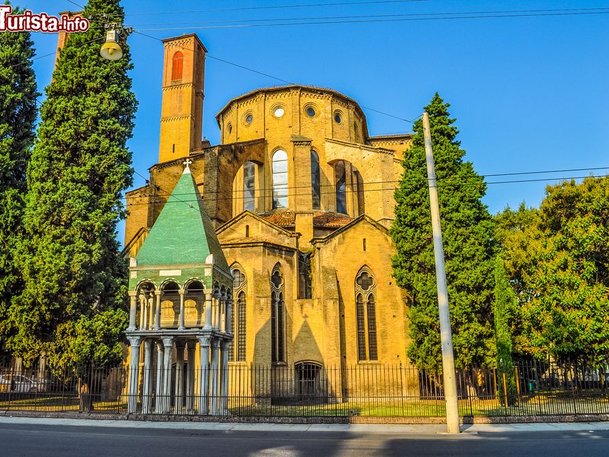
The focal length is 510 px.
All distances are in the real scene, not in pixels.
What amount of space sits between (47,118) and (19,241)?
16.1ft

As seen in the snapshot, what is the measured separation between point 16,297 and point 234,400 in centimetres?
825

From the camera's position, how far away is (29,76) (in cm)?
2153

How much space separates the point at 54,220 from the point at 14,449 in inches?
426

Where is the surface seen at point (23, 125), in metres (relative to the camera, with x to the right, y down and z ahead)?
(-11.68, -4.28, 21.09)

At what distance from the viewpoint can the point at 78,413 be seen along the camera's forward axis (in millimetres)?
15265

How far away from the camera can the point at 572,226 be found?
20.8m

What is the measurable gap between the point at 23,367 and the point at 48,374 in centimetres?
162

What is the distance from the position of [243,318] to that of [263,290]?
1.69m

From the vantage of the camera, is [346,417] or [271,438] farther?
[346,417]

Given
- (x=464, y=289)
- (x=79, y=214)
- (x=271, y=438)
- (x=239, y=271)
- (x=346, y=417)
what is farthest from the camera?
(x=239, y=271)

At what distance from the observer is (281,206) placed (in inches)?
1337

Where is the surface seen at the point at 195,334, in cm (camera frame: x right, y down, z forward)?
(-337, 329, 1583)

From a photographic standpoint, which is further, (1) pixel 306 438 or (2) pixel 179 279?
(2) pixel 179 279

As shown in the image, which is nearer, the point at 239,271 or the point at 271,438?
the point at 271,438

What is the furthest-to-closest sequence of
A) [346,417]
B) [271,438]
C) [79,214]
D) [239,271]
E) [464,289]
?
[239,271] → [464,289] → [79,214] → [346,417] → [271,438]

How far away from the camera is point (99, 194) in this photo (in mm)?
19203

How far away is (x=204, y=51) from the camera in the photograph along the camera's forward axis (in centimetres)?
4265

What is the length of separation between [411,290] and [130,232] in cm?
1780

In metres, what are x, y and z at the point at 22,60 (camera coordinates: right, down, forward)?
(-11.67, -6.93, 20.96)

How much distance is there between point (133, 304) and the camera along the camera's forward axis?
53.1ft

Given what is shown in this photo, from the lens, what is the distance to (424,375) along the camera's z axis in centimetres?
2300

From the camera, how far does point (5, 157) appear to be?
19500 mm
